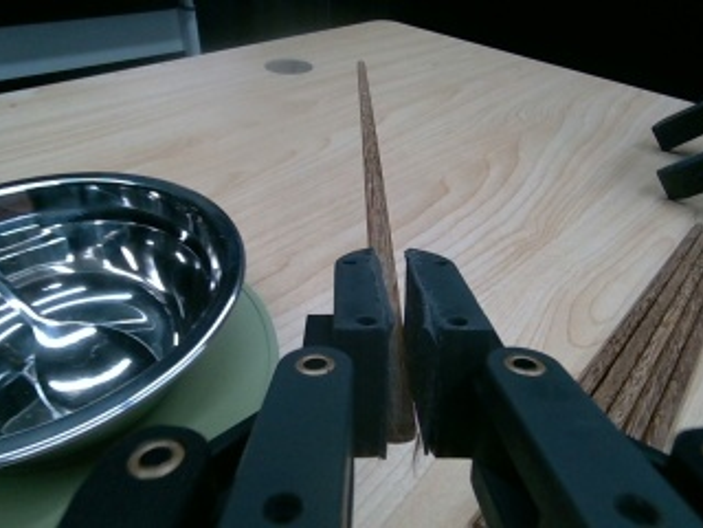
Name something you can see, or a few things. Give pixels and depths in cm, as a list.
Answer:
- steel bowl (148, 280): 19.3 cm

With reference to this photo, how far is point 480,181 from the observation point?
324 mm

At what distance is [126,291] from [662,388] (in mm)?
222

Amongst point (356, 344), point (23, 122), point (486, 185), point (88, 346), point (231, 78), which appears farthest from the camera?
point (231, 78)

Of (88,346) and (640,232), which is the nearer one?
(88,346)

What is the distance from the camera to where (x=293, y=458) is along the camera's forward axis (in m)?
0.05

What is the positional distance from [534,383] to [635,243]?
25.8 centimetres

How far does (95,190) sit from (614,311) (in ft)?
0.80

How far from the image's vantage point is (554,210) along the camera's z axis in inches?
11.89

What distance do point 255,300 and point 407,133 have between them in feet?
0.72

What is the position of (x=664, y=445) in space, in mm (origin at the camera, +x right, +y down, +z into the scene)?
(115, 67, 176)

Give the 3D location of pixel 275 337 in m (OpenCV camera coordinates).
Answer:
(-0.032, 0.031, 0.201)

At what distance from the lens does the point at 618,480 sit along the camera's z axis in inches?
1.96

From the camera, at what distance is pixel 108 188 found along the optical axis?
19.9 cm

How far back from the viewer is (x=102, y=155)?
0.32 meters

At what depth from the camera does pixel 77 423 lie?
113 millimetres

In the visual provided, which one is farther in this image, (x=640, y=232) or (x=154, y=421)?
(x=640, y=232)

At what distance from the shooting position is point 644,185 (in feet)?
1.10
